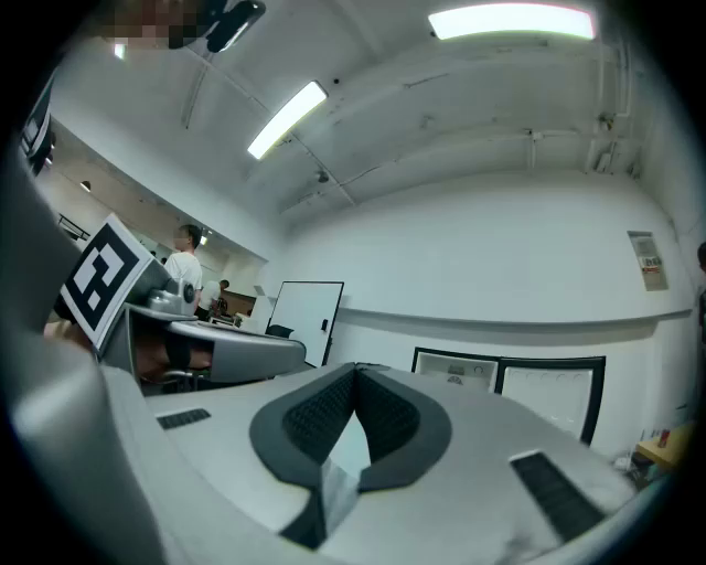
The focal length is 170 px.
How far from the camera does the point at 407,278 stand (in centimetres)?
148.0

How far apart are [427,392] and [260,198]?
379.8 centimetres

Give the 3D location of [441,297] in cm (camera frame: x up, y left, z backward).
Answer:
(-13.6, -70.1, -124.2)

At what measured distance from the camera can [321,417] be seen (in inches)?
2.72

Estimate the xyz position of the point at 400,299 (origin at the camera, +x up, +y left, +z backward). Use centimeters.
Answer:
(-17.0, -41.5, -144.2)

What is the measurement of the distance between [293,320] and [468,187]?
250.1cm

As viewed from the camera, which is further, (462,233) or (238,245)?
(238,245)

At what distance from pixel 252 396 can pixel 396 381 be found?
7.1cm

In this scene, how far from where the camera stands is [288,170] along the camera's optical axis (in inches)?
90.48

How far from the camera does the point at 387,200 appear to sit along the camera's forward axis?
207.2cm

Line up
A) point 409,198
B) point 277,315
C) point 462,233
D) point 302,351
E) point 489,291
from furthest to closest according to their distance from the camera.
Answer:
point 277,315
point 409,198
point 462,233
point 489,291
point 302,351

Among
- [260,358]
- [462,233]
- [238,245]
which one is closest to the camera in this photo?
[260,358]

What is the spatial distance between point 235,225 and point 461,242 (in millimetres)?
3371

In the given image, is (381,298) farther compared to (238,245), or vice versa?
(238,245)

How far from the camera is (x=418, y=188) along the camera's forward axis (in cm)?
185.1

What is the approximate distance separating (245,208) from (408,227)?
290.9 cm

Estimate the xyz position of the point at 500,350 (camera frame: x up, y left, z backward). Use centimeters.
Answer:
(-50.8, -106.0, -92.9)

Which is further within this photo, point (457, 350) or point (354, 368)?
point (457, 350)

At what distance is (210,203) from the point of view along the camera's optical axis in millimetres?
2148

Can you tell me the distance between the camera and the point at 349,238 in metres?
2.190

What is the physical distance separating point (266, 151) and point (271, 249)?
1.925 m

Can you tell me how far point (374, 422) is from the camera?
0.256 feet

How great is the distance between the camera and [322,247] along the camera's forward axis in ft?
8.107
